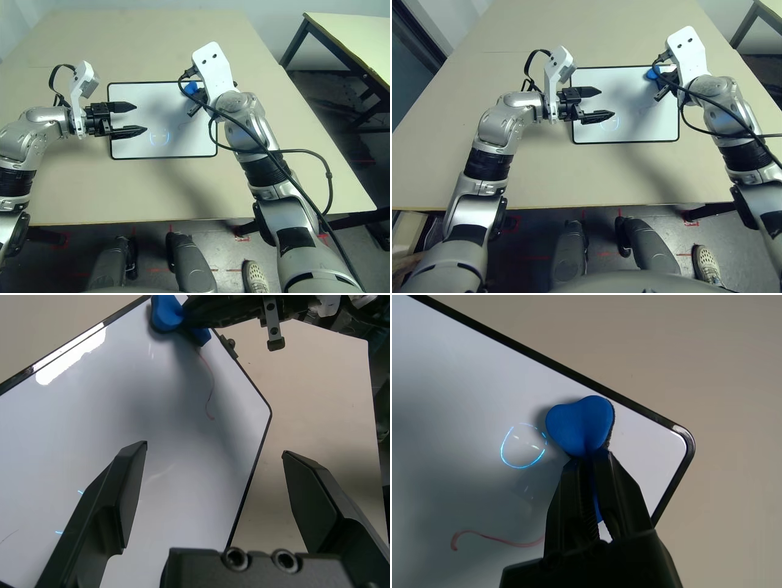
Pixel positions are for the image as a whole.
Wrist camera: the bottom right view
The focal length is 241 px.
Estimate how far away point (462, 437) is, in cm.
16.7
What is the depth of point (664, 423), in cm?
17.4
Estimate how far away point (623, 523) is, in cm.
7.9
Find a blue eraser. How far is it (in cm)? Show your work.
Location: (580, 425)
Edge pixels: (551, 437), (614, 419)
Span in pixels = sqrt((614 - 551)**2 + (437 - 419)**2) = 66 px
Real span ~ 3.7 cm
Distance = focal length * real span / span in pixels = 241 * 3.7 / 66 = 13.5 cm
